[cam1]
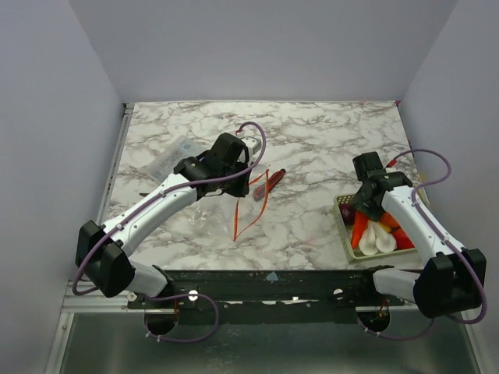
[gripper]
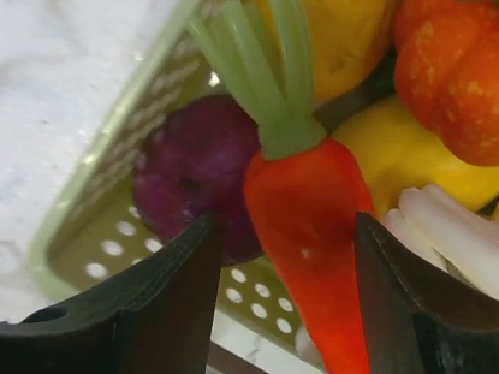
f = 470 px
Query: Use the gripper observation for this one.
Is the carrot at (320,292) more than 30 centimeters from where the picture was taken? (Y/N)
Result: N
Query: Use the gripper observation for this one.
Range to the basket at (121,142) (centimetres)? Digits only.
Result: 17.5
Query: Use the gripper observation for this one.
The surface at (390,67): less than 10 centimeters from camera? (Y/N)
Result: N
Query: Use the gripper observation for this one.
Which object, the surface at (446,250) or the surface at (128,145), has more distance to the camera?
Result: surface at (128,145)
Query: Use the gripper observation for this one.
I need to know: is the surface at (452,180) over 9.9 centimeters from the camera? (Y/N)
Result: Y
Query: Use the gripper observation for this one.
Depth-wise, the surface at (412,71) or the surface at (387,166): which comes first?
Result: surface at (412,71)
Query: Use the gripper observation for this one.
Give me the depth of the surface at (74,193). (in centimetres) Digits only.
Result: 16.8
